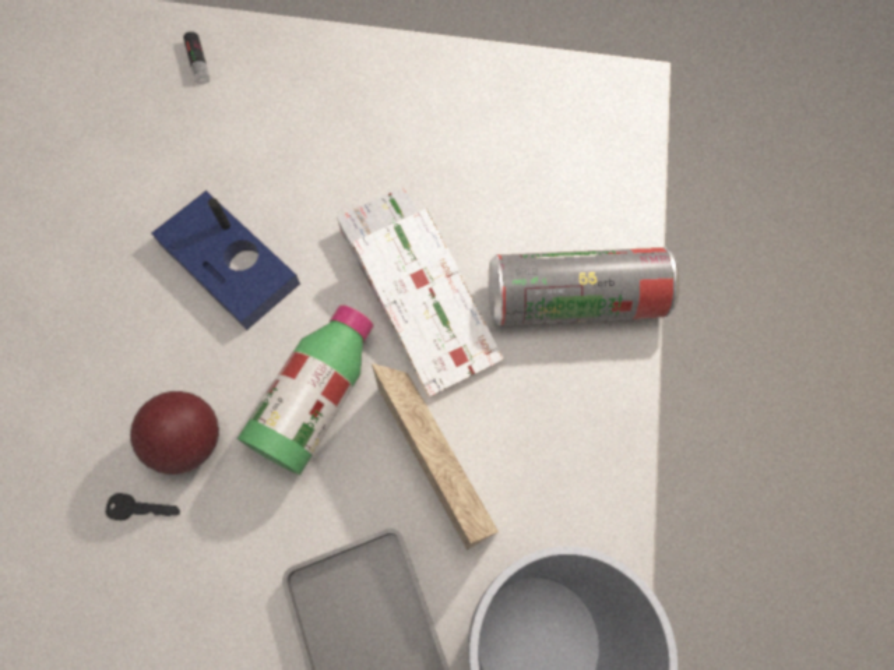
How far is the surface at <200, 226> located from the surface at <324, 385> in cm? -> 17.9 cm
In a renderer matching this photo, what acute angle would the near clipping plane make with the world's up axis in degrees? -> 68°
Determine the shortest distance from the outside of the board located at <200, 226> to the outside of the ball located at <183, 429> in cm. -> 6.4 cm
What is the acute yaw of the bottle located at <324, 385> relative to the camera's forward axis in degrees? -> 25°
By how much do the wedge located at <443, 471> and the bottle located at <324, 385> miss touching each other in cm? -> 1.1 cm
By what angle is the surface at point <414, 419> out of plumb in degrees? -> 24°
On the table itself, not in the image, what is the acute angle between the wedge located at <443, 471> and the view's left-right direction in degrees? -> 61°
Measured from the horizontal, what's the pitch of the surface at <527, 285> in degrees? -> 20°
